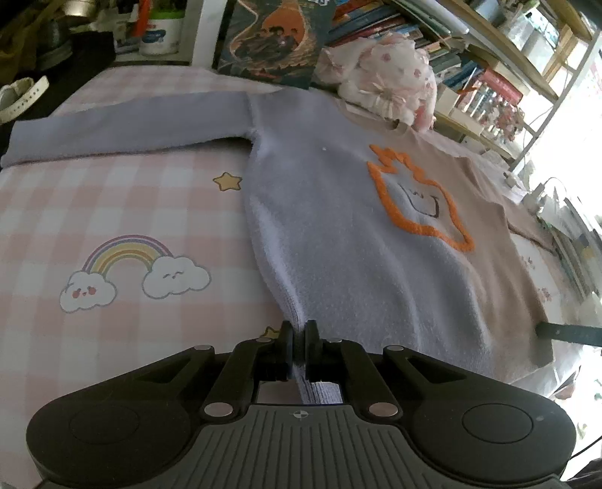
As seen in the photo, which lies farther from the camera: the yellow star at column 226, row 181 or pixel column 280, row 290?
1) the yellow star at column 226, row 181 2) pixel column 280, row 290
1)
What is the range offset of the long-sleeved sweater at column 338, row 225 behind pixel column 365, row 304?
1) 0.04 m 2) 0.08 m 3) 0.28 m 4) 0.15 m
1)
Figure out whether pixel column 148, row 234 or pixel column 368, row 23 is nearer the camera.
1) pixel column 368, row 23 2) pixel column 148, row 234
2)
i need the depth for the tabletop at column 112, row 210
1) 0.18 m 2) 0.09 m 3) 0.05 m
1)
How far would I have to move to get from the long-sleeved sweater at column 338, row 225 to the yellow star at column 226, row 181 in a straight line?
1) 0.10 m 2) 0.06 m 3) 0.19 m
1)
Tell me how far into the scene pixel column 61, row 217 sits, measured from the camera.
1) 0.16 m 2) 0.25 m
1)
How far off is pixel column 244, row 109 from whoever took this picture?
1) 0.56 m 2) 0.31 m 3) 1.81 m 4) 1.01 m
2)
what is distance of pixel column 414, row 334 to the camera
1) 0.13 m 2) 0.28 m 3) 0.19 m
3)
